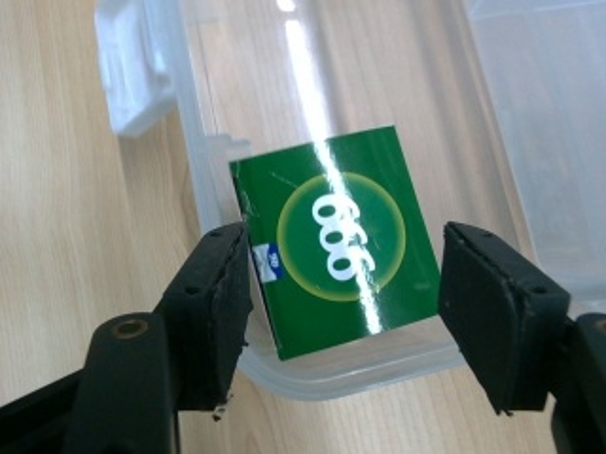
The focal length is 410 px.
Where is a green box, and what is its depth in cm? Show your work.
Location: (341, 248)
Edge pixels: (313, 145), (364, 335)
Size in the image = sqrt((364 - 313)**2 + (335 - 145)**2) = 197 px
Actual size ~ 8.2 cm
Depth = focal length * actual size / size in the image = 410 * 8.2 / 197 = 17.1 cm
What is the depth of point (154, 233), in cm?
24.1
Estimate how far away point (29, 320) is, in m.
0.226
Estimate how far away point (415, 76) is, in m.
0.275
